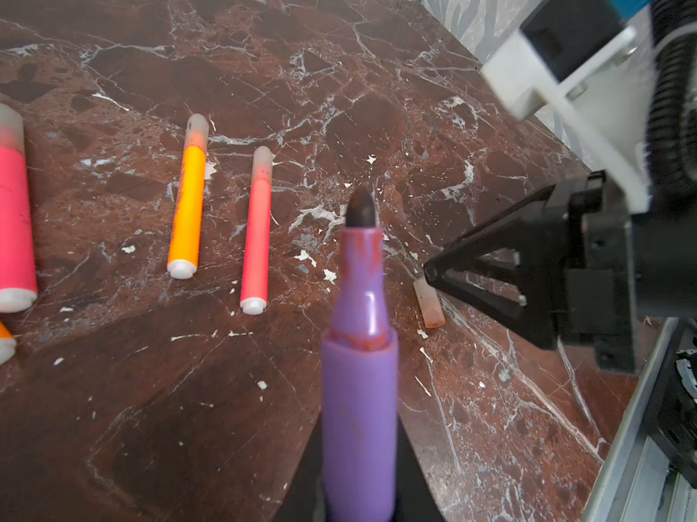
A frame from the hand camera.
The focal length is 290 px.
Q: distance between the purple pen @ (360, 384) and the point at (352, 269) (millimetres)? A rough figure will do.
19

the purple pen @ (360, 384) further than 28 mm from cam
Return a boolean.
True

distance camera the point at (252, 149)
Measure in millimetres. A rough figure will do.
260

